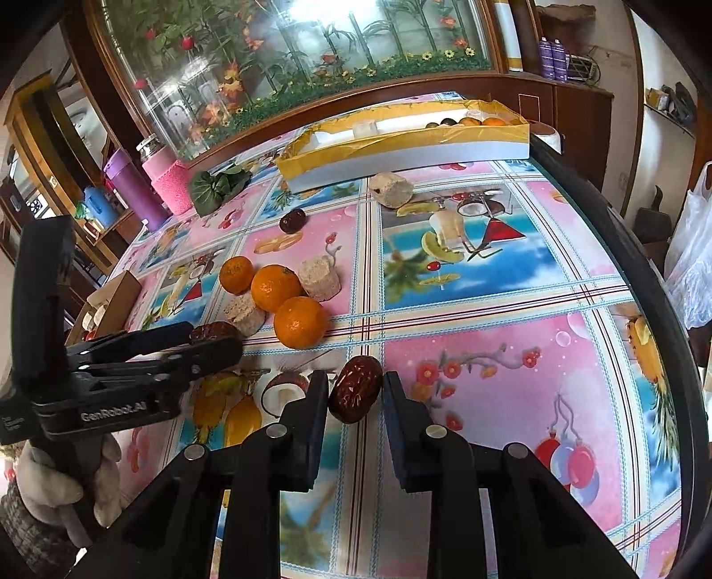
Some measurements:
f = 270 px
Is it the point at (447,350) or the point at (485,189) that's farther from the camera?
the point at (485,189)
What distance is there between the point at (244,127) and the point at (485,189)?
135.6 cm
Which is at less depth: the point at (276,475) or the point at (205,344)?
the point at (276,475)
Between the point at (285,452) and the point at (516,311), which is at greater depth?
the point at (516,311)
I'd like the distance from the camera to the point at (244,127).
108.2 cm
